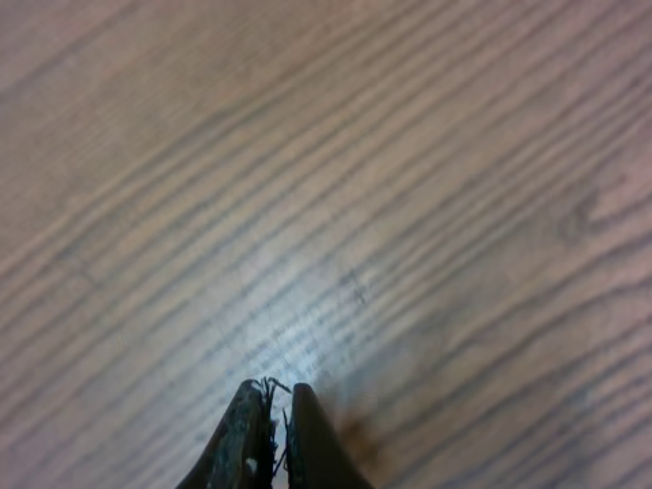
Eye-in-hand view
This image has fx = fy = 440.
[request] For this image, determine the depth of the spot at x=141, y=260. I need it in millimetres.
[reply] 170 mm
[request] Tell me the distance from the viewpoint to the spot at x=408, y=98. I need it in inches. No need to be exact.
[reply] 7 in
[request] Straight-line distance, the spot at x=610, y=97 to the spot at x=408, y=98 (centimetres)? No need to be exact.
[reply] 7 cm
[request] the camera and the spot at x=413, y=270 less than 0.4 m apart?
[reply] Yes
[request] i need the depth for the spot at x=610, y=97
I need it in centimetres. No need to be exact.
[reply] 17 cm
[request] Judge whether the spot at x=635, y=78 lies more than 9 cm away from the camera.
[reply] Yes
